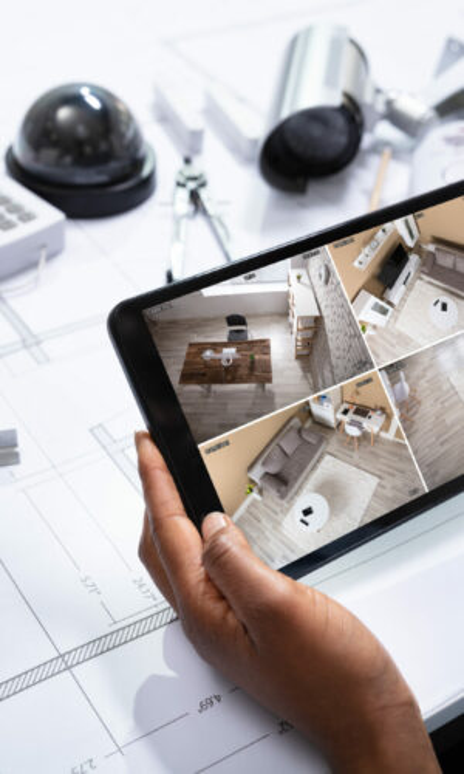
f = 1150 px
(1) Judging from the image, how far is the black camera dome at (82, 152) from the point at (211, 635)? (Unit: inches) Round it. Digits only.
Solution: 17
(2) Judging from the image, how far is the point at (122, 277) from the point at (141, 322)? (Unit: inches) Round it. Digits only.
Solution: 10
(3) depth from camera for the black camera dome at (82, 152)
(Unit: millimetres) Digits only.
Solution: 899
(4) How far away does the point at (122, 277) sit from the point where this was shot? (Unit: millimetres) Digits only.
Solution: 898
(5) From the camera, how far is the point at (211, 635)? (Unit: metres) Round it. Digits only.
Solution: 0.64
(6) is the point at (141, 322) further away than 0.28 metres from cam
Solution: Yes
